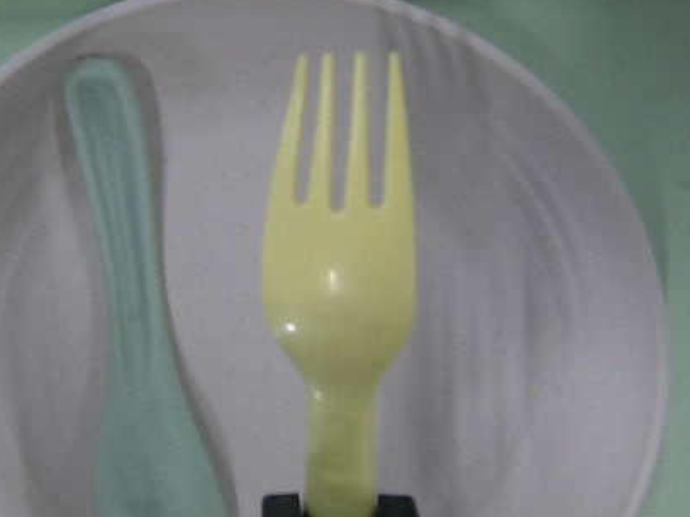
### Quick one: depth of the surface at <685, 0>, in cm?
About 21 centimetres from the camera.

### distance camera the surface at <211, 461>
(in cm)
The camera is 22 centimetres from the surface at <211, 461>.

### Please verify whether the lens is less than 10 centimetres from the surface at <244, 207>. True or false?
false

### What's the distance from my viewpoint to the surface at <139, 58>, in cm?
I'd say 18 centimetres.

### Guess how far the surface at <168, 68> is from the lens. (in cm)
Its depth is about 19 centimetres.

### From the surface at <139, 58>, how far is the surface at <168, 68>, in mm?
Straight line: 8 millimetres.

